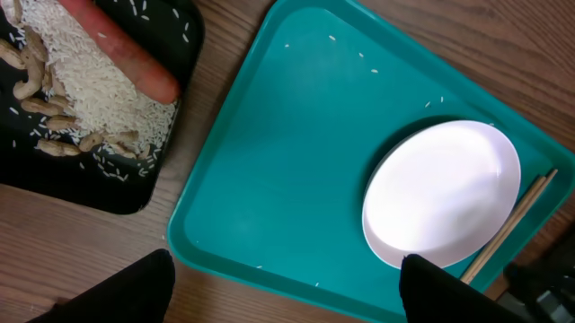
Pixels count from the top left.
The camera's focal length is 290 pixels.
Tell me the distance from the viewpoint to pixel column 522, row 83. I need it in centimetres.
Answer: Roughly 30.8 centimeters.
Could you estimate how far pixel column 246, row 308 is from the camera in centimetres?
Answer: Roughly 36.5 centimeters.
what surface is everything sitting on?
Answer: a brown wooden surface
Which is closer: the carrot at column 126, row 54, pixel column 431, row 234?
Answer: The carrot at column 126, row 54.
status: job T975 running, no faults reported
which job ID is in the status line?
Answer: T975
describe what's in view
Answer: A teal tray holds a white oval dish and a pair of wooden sticks, next to a black tray with rice, cashew-like pieces and a carrot, with dark gripper fingers at the bottom edge.
